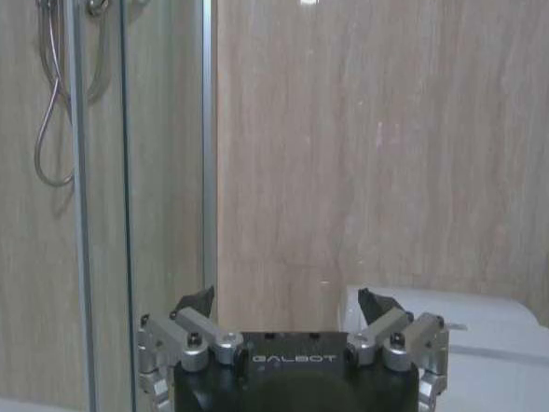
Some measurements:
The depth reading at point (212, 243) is 35.1 inches.
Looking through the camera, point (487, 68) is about 30.1 inches away.
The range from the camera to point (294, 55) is 32.9 inches.
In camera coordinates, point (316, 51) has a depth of 32.4 inches.
